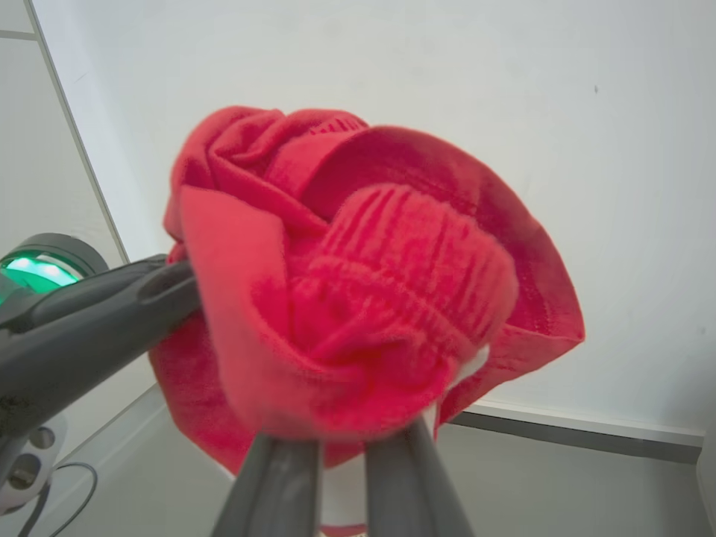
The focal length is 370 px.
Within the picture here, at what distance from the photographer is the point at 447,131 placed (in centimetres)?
53.7

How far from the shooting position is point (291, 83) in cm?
59.7

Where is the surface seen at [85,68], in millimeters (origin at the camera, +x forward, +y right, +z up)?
(740, -574, 420)

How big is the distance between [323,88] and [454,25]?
214 millimetres

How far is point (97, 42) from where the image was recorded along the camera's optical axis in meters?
0.720

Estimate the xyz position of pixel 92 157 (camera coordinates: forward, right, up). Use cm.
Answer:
(78.1, -58.3, 24.3)

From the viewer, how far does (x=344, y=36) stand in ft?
1.751

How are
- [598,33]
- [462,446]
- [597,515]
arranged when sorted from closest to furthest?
[598,33] → [597,515] → [462,446]

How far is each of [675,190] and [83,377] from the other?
2.022 feet

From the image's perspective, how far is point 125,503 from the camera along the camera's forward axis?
0.671 m

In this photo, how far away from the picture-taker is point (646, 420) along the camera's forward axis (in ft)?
2.019

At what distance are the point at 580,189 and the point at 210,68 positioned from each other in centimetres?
64.0

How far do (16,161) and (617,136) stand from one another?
992mm

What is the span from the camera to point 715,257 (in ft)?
1.553

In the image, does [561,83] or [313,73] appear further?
[313,73]

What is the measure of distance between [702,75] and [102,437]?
1205 millimetres

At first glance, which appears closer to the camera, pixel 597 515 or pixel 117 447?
pixel 597 515

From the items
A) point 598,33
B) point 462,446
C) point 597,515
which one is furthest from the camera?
point 462,446

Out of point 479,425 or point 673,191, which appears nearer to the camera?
point 673,191

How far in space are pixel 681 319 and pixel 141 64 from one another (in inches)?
40.61

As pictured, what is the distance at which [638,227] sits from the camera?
49.5 centimetres

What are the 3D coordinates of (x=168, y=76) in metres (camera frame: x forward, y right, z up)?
(0.686, -0.363, 0.369)

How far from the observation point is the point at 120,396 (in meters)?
0.821
